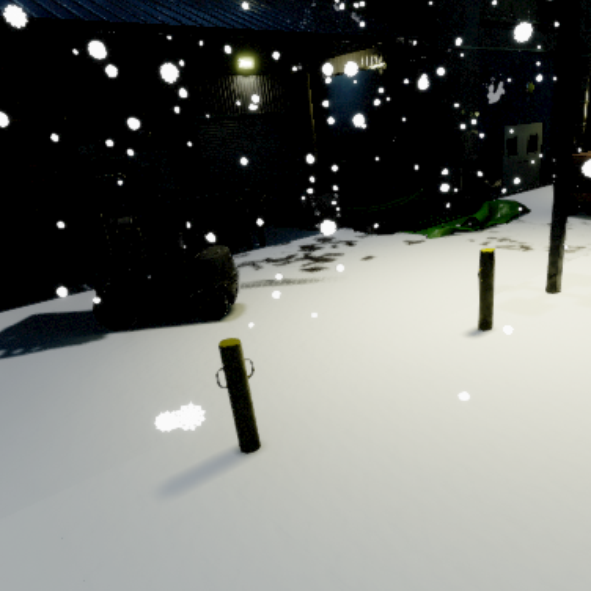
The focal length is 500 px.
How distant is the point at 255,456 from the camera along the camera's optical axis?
15.9 ft

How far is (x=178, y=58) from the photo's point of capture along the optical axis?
64.4ft

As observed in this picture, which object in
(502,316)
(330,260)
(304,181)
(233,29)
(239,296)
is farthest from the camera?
(304,181)

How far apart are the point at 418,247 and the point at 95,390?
8.97m

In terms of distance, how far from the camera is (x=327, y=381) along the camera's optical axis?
6196mm

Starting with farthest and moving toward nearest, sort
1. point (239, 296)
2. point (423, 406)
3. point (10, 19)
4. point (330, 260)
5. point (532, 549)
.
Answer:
point (330, 260)
point (239, 296)
point (423, 406)
point (10, 19)
point (532, 549)

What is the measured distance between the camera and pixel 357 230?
16.0 m

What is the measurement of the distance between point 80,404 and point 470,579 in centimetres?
549

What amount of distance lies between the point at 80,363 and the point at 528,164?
19774mm

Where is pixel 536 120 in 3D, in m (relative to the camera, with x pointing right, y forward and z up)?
(10.09, 20.87, 7.14)

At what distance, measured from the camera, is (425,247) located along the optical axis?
1322 centimetres

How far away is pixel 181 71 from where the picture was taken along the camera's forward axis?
64.8ft

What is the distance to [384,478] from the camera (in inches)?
166

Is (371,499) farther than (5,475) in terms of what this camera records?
No

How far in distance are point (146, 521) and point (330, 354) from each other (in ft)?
12.4

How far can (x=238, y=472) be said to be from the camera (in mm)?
4644

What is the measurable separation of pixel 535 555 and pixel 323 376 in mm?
3520

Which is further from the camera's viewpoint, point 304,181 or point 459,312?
point 304,181

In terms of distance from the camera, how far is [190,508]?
4.24m

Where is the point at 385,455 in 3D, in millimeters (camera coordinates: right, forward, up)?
(867, 4548, -1525)

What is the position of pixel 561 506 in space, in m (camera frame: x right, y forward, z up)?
(2.08, 3.55, -1.65)

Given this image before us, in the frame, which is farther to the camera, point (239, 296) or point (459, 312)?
point (239, 296)

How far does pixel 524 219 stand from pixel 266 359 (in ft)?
37.4
